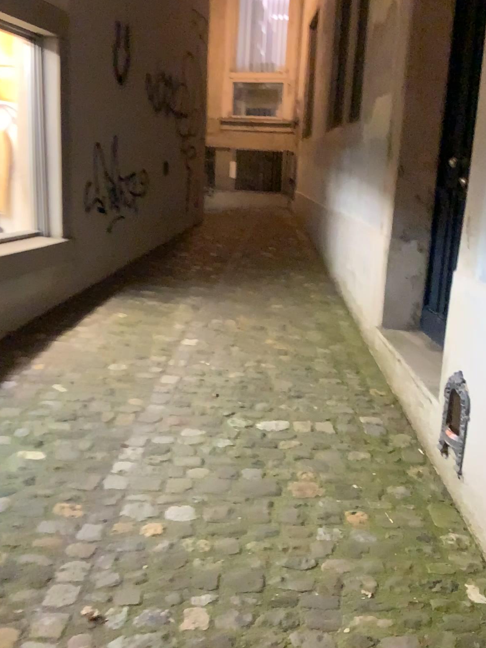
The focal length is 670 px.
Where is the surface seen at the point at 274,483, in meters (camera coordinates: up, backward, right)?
(-0.55, -2.31, 0.11)

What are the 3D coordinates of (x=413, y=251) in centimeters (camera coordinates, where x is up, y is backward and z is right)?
(36, -332, 85)

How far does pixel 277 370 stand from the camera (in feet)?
10.7

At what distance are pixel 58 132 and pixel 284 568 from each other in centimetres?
300

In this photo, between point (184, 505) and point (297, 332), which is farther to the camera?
point (297, 332)

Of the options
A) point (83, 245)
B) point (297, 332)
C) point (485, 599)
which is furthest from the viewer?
point (83, 245)

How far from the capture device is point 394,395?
9.88 feet

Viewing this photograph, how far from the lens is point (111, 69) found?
464 cm

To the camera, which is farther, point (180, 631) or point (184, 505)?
point (184, 505)

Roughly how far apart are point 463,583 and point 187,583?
0.75 metres

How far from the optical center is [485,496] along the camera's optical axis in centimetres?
193

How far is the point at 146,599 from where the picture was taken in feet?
5.80

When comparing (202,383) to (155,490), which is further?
(202,383)

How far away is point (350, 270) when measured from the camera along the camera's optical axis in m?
4.25

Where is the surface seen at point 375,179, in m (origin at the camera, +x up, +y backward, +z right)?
(0.79, -3.63, 0.73)

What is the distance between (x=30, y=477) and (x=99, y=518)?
35 centimetres

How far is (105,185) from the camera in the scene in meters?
4.69

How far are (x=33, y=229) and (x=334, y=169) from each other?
7.26ft

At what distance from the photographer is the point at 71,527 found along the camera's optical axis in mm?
2051

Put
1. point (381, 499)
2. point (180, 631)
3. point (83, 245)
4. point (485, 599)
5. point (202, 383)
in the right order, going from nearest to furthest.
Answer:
point (180, 631), point (485, 599), point (381, 499), point (202, 383), point (83, 245)

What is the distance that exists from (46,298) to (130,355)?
0.89m

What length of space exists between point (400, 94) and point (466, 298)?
4.81 feet

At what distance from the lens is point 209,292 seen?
454cm
